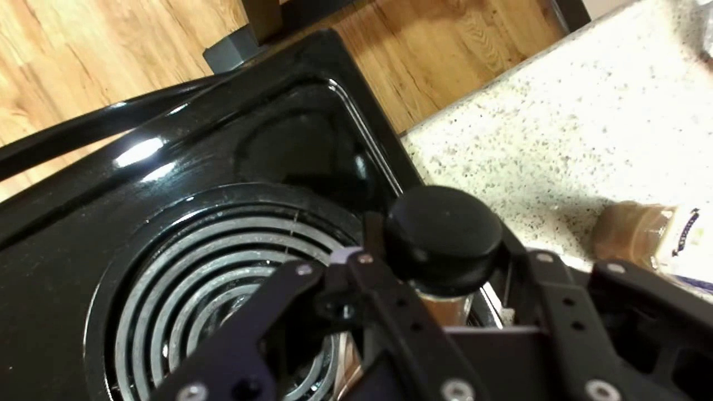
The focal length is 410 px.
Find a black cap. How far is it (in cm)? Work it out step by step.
Position in the image: (442, 226)
Edge pixels: (383, 225), (495, 256)
Size in the image = sqrt((495 - 383)^2 + (256 - 225)^2) = 116 px
Real size: about 4.1 cm
Distance = focal length * real size / size in the image = 410 * 4.1 / 116 = 14.5 cm
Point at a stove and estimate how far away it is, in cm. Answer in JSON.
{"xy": [234, 190], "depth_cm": 29.3}
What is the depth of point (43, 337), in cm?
28.3
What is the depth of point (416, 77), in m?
1.212
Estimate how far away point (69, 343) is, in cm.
28.5
